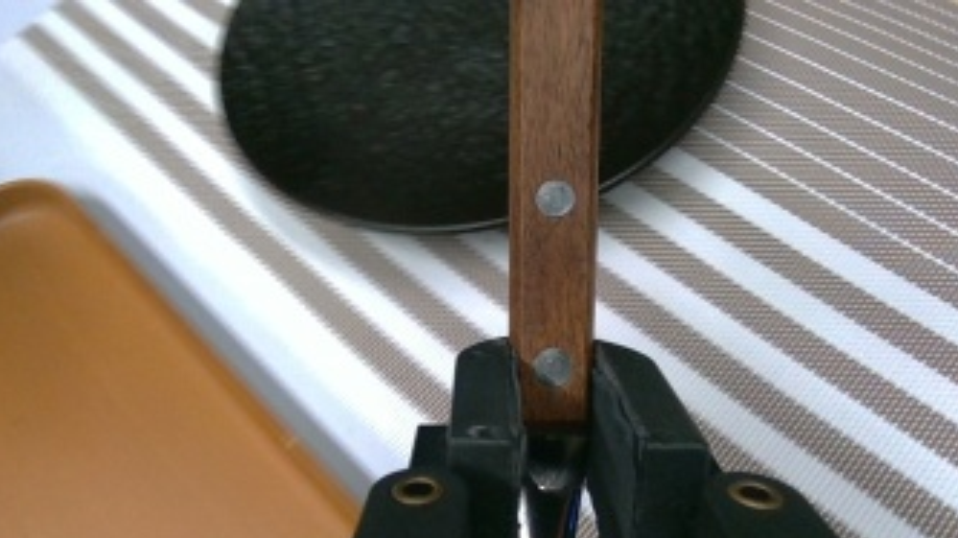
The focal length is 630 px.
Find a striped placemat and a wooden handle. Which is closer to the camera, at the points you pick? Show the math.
Striped placemat: at (850, 245), depth ≈ 20.9 cm
Wooden handle: at (568, 116), depth ≈ 8.5 cm
Comparison: 8.5 < 20.9
Closer to the camera: wooden handle
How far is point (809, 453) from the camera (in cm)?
18.5
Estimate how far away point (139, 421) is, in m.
0.218
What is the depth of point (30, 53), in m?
0.317
